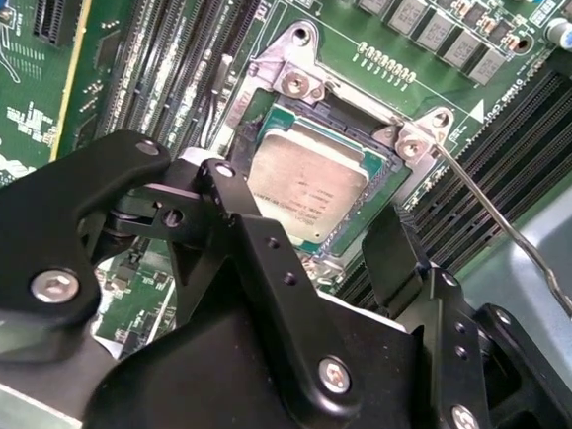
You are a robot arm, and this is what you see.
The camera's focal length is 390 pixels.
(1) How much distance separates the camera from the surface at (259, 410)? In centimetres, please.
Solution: around 6.2 centimetres
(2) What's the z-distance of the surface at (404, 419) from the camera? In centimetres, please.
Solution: around 7.3 centimetres
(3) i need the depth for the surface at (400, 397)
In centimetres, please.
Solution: around 7.7 centimetres
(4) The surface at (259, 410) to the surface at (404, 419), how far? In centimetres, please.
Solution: around 2.9 centimetres
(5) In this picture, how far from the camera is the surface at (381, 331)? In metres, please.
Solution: around 0.090 metres
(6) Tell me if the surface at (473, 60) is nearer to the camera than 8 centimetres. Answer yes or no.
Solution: no
